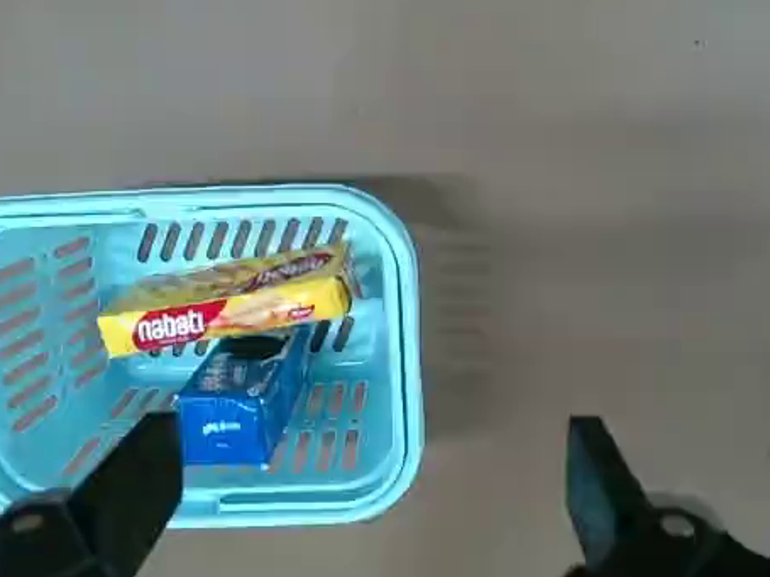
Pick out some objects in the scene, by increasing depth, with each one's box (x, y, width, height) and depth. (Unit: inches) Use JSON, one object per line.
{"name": "blue box", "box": [176, 327, 135, 138], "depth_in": 17.4}
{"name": "yellow wafer package", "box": [98, 244, 261, 113], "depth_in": 20.2}

